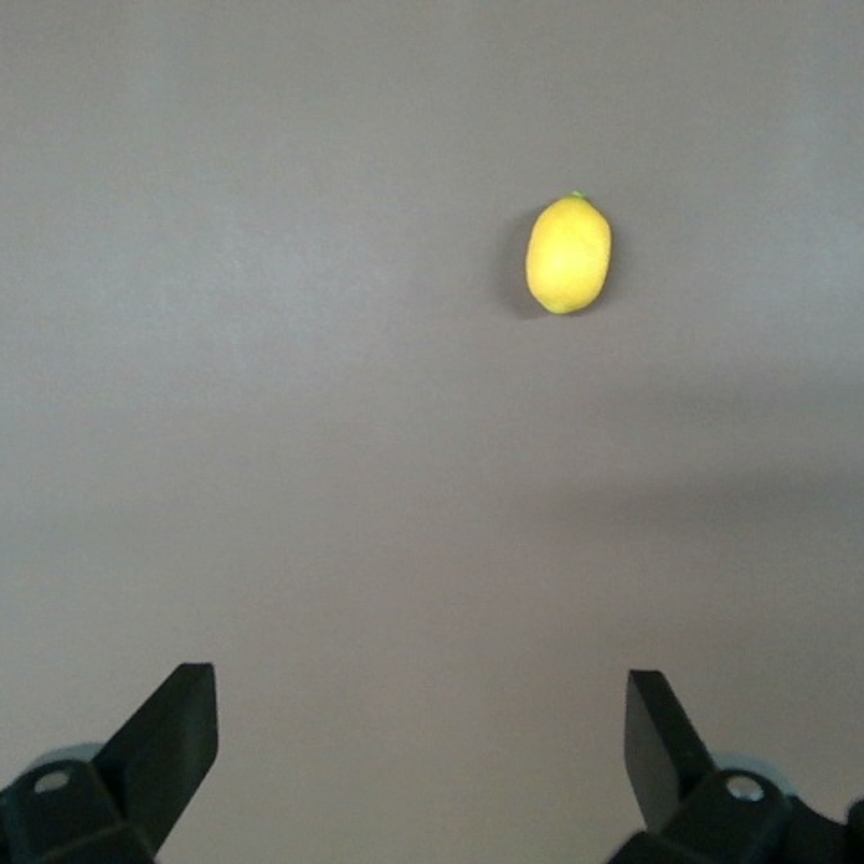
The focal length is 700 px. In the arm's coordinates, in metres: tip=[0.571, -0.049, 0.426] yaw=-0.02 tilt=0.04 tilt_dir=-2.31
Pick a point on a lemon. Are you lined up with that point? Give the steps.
Lemon: pixel (566, 261)
Going straight down, the gripper lands at: (467, 454)
Error right in the picture ≈ 0.077 m
Error up in the picture ≈ 0.150 m
Picture right, in the arm's axes = (cos(yaw), sin(yaw)) = (cos(-0.02), sin(-0.02)) = (1.000, -0.020)
Picture up, in the arm's axes = (-sin(yaw), cos(yaw)) = (0.020, 1.000)
Move = error right · picture right + error up · picture up = 0.077 · (1.000, -0.020) + 0.150 · (0.020, 1.000) = (0.080, 0.148) m
Target = tip + move = (0.571, -0.049) + (0.080, 0.148) = (0.651, 0.099) m
Distance to move = √(0.080² + 0.148²) = 0.168 m
Lined up (within 0.02 m)? 0.168 ≥ 0.02, so no
